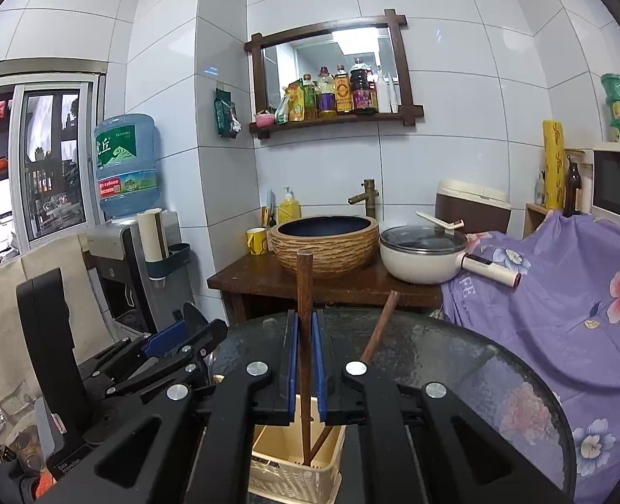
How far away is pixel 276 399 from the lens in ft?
0.221

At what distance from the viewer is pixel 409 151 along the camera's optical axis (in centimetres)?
98.4

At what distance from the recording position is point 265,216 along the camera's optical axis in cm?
120.5

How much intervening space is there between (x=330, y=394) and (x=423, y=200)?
3.620 feet

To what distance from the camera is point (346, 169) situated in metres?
1.092

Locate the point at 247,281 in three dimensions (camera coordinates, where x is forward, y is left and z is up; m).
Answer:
(0.873, 0.213, -0.103)

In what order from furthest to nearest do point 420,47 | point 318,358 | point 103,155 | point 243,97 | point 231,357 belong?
point 243,97
point 420,47
point 103,155
point 231,357
point 318,358

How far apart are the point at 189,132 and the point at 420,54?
1016 mm

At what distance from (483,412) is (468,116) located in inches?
42.24

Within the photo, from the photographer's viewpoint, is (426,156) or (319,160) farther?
(319,160)

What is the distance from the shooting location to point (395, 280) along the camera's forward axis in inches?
30.43

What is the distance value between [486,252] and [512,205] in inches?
20.22

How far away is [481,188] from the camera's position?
0.765 metres

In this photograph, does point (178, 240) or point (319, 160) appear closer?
point (178, 240)

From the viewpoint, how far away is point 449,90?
2.730ft

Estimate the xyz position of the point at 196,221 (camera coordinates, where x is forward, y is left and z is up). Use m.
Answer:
(0.928, 0.433, 0.118)

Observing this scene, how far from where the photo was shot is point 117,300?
34.64 inches

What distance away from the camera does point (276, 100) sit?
1.104 metres

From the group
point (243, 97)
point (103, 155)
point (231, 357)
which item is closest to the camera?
point (231, 357)

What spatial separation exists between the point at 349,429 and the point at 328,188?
992mm

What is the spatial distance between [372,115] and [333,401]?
1041 millimetres

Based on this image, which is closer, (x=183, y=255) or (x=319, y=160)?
(x=183, y=255)

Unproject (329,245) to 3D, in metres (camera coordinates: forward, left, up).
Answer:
(0.768, -0.058, 0.020)
